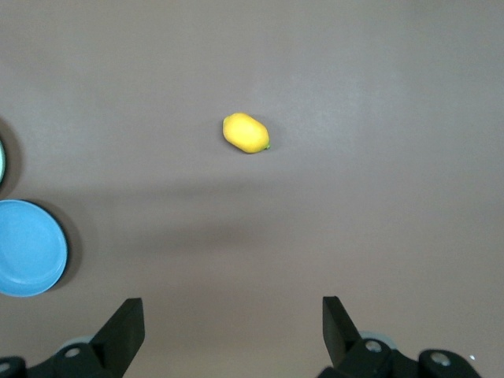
The blue plate at column 34, row 251 is how far from the lemon at column 246, row 133? Tell me briefly.
Close to 49.6 cm.

As seen in the photo, which lies farther from the camera: the blue plate at column 34, row 251 or the lemon? Tell me briefly.
The blue plate sits farther back.

How wide do my fingers need to spread to hold the lemon? Tell me briefly.
About 5.8 cm, judging by the image.

Compute the real length of the lemon. Tell me briefly.
Roughly 9.3 cm.

